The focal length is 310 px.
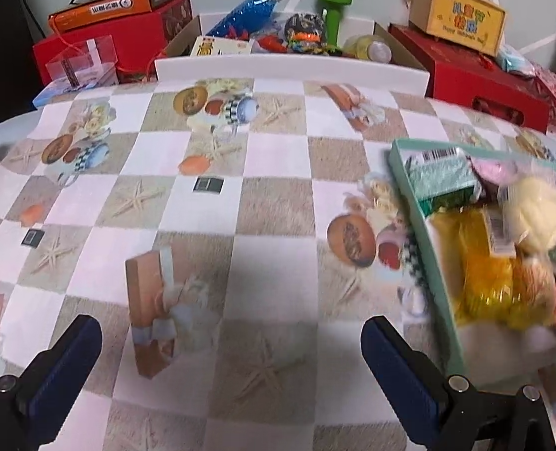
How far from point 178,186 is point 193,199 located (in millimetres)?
24

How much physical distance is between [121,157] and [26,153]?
0.489 ft

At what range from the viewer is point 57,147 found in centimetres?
29.5

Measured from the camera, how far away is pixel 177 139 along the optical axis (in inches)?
11.99

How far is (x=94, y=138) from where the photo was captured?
0.304 m

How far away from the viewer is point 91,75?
1.408ft

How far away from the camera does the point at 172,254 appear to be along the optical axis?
21.9 cm

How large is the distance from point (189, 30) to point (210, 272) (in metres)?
0.545

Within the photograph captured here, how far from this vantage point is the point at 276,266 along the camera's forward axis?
218 millimetres

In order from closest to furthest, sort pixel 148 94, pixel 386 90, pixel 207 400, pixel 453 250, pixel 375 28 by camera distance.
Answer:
pixel 207 400 → pixel 453 250 → pixel 148 94 → pixel 386 90 → pixel 375 28

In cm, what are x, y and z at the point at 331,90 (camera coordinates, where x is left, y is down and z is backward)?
(-7.1, -16.8, -35.8)

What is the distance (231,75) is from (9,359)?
419 millimetres

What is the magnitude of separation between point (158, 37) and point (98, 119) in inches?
9.30

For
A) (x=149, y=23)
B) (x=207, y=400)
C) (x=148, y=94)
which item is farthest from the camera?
(x=149, y=23)

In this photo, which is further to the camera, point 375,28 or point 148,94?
point 375,28

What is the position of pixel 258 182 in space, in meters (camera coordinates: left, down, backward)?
(0.016, -0.038, -0.271)

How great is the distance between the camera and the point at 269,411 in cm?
15.6

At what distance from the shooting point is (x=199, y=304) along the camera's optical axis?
19.6cm

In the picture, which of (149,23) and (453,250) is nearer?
(453,250)

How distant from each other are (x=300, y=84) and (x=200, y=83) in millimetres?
126

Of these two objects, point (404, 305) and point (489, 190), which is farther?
point (489, 190)

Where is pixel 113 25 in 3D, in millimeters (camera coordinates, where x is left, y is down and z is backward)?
(279, -370, -411)

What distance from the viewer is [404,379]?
0.252ft
